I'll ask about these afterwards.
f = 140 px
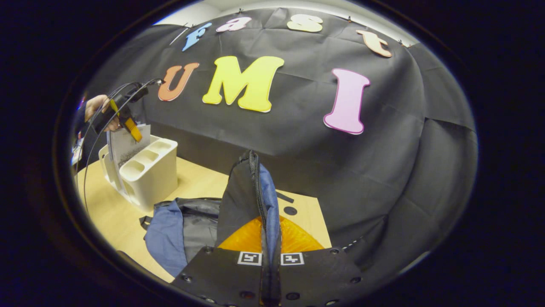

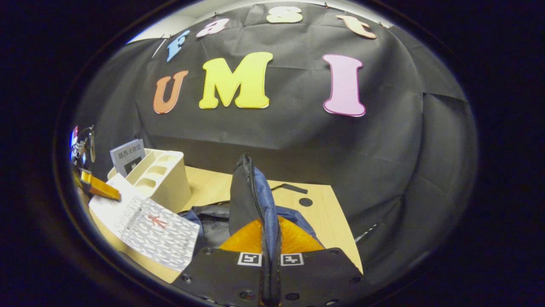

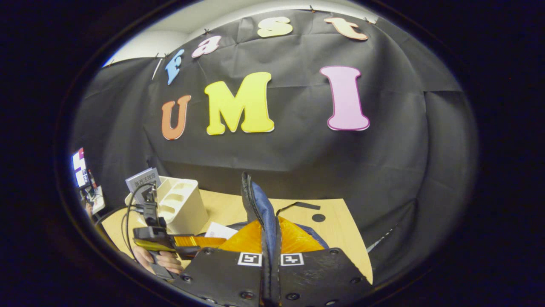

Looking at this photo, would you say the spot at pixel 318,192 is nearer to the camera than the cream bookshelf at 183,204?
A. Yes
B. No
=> B
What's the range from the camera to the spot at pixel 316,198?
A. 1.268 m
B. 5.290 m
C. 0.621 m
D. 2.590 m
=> C
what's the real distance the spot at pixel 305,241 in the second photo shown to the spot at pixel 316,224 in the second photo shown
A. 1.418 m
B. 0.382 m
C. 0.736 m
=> B
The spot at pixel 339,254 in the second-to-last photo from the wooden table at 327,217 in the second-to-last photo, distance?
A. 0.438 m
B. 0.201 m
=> A
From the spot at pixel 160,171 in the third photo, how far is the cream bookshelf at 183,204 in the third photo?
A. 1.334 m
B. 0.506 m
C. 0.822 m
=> C
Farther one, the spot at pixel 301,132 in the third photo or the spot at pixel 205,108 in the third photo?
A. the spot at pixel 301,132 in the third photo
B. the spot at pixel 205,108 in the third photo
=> B
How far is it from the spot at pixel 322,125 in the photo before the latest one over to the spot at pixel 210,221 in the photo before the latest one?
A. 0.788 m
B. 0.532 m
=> B
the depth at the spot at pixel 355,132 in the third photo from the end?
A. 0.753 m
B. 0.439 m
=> B
